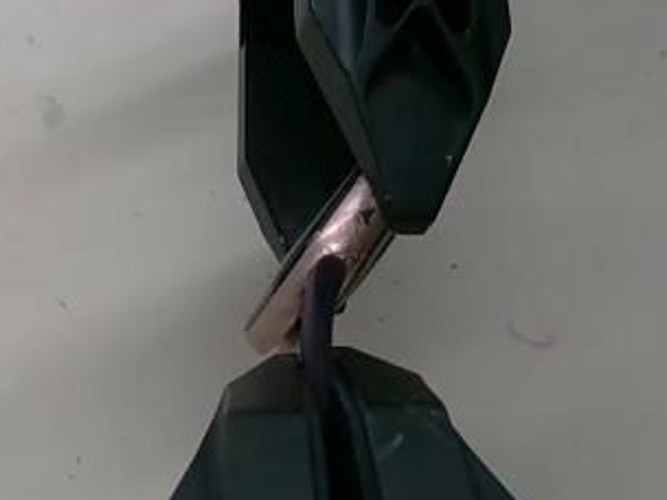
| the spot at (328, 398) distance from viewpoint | 8.4 cm. |
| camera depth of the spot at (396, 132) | 11.1 cm. |
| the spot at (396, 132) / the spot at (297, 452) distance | 5.1 cm. |
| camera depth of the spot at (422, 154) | 11.2 cm. |
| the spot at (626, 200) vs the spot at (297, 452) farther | The spot at (626, 200). |
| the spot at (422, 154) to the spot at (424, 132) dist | 0.3 cm. |
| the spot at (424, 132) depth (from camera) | 11.2 cm. |
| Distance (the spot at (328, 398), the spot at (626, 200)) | 18.1 cm. |
